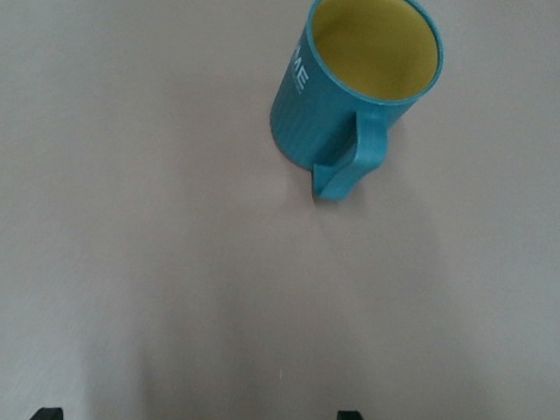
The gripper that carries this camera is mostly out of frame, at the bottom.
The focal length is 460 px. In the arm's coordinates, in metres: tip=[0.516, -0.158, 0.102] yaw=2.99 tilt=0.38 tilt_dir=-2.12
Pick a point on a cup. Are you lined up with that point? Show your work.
Cup: pixel (366, 57)
Where the gripper would land: (185, 399)
Offset right in the image ~ 0.115 m
Offset up in the image ~ 0.217 m
Image right, in the arm's axes = (cos(yaw), sin(yaw)) = (cos(2.99), sin(2.99)) = (-0.989, 0.151)
Image up, in the arm's axes = (-sin(yaw), cos(yaw)) = (-0.151, -0.989)
Move = offset right * image right + offset up * image up = 0.115 * (-0.989, 0.151) + 0.217 * (-0.151, -0.989) = (-0.147, -0.197) m
Target = tip + move = (0.516, -0.158) + (-0.147, -0.197) = (0.369, -0.355) m
Length of the move = sqrt((-0.147)**2 + (-0.197)**2) = 0.246 m
Lined up (within 0.02 m)? 0.246 >= 0.02, so no
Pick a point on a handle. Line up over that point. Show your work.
Handle: pixel (335, 180)
Where the gripper would land: (185, 399)
Offset right in the image ~ 0.086 m
Offset up in the image ~ 0.126 m
Image right, in the arm's axes = (cos(yaw), sin(yaw)) = (cos(2.99), sin(2.99)) = (-0.989, 0.151)
Image up, in the arm's axes = (-sin(yaw), cos(yaw)) = (-0.151, -0.989)
Move = offset right * image right + offset up * image up = 0.086 * (-0.989, 0.151) + 0.126 * (-0.151, -0.989) = (-0.104, -0.112) m
Target = tip + move = (0.516, -0.158) + (-0.104, -0.112) = (0.412, -0.270) m
Length of the move = sqrt((-0.104)**2 + (-0.112)**2) = 0.153 m
Lined up before moving (within 0.02 m)? 0.153 >= 0.02, so no
